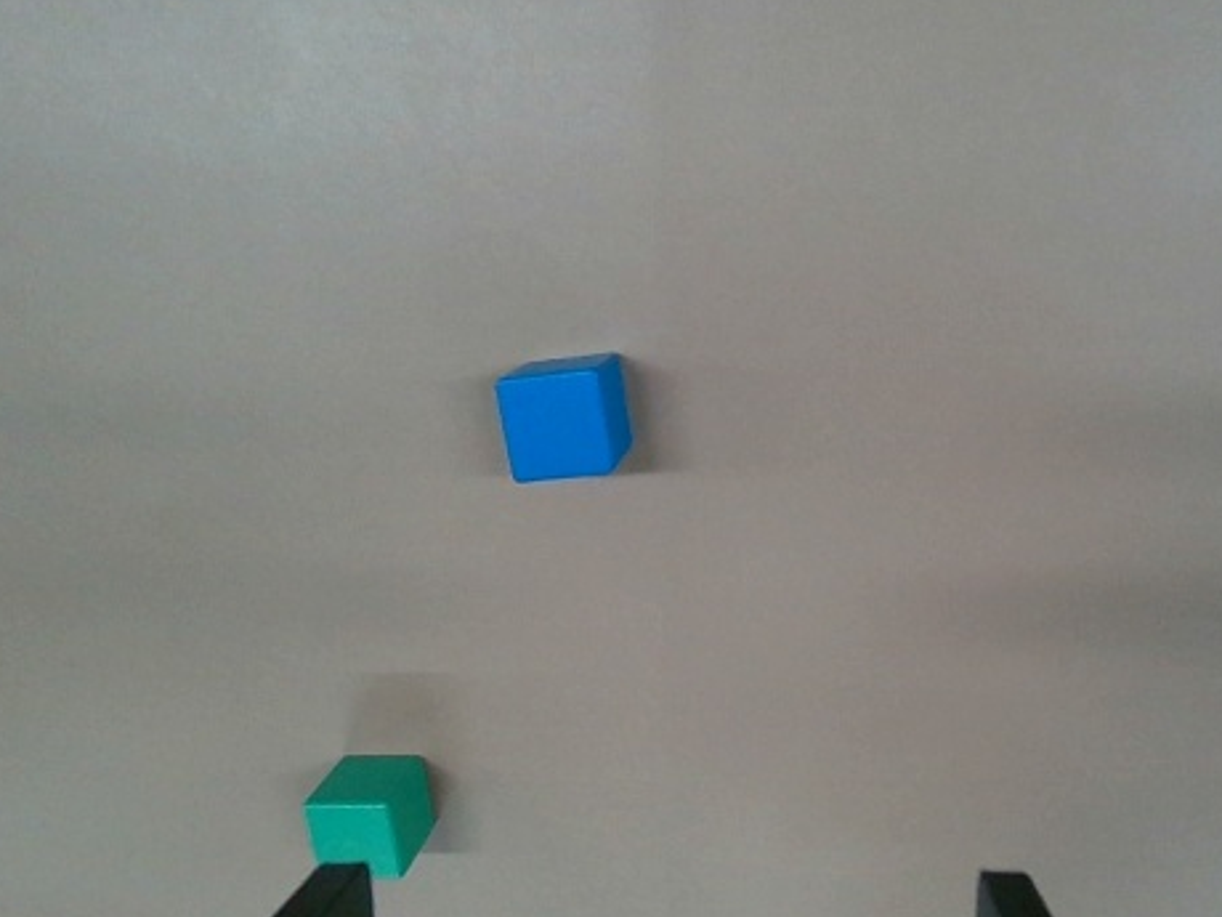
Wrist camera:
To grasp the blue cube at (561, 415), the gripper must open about 0.062 m.
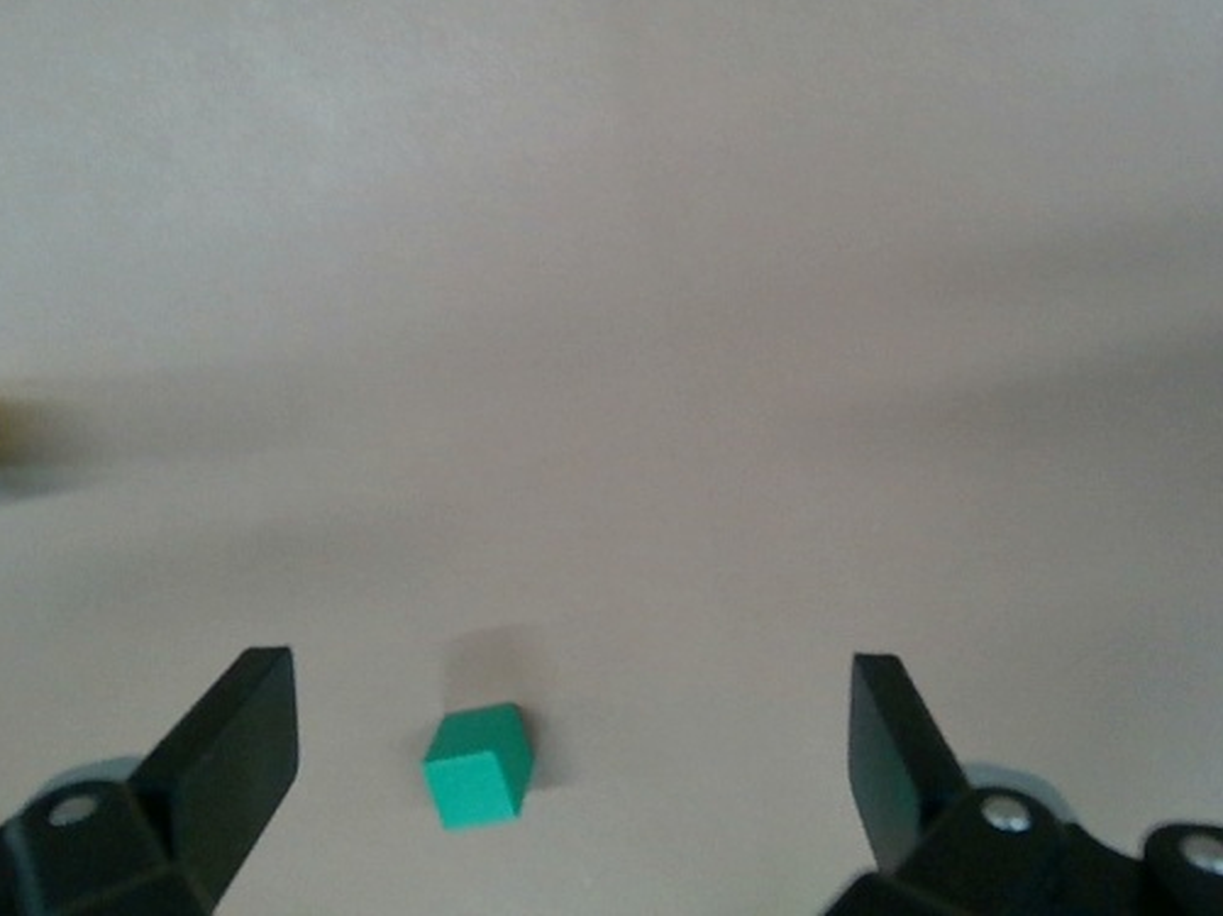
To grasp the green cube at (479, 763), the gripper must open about 0.066 m.
